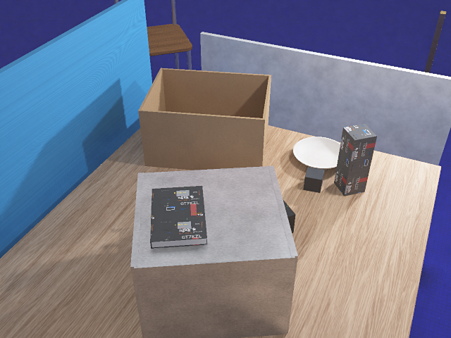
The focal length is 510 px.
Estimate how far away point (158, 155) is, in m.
1.694
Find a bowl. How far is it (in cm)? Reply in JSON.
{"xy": [317, 152], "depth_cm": 178.5}
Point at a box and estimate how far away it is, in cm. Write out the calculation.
Location: (354, 159)
Endpoints: (349, 194), (361, 124)
Span in the image = √((361 − 349)² + (194 − 124)²) = 71 px
Actual span ≈ 22.9 cm
Depth = focal length × actual span ÷ span in the image = 510 × 22.9 ÷ 71 = 164.5 cm
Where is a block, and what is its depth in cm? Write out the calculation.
Location: (313, 179)
Endpoints: (311, 191), (315, 168)
Span in the image = √((315 − 311)² + (191 − 168)²) = 23 px
Actual span ≈ 7.4 cm
Depth = focal length × actual span ÷ span in the image = 510 × 7.4 ÷ 23 = 164.1 cm
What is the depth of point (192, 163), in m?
1.694
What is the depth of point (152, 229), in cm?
107.9
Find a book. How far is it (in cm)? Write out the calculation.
Location: (177, 217)
Endpoints: (151, 218), (204, 215)
Span in the image = √((204 − 151)² + (218 − 215)²) = 53 px
Actual span ≈ 11.7 cm
Depth = focal length × actual span ÷ span in the image = 510 × 11.7 ÷ 53 = 112.6 cm
